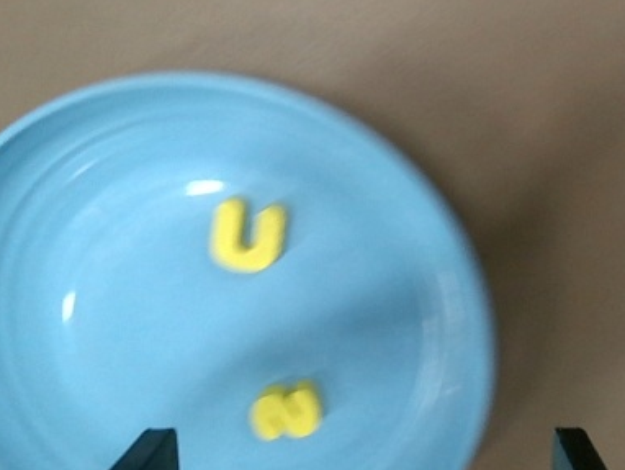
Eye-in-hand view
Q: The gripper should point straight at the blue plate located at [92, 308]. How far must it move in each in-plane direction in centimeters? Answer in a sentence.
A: You point straight at the blue plate after moving 10.4 cm to the left and 1.8 cm up.
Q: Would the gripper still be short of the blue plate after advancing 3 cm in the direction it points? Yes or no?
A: Yes.
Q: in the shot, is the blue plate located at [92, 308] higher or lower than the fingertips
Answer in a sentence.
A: The blue plate located at [92, 308] is higher in the shot.
